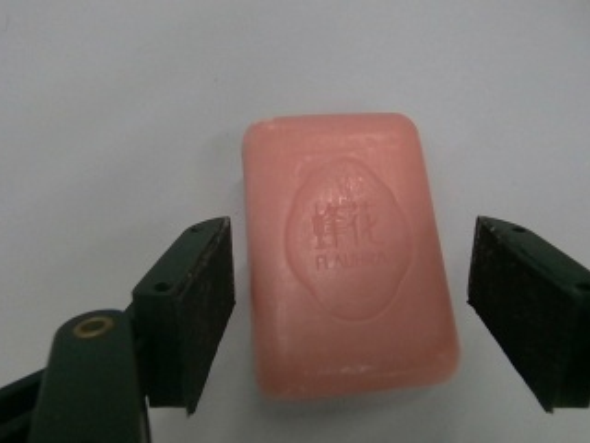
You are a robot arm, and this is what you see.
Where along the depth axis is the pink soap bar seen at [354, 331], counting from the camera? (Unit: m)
0.099 m

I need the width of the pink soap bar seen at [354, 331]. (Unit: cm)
5.0 cm

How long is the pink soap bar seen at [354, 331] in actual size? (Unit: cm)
7.5 cm

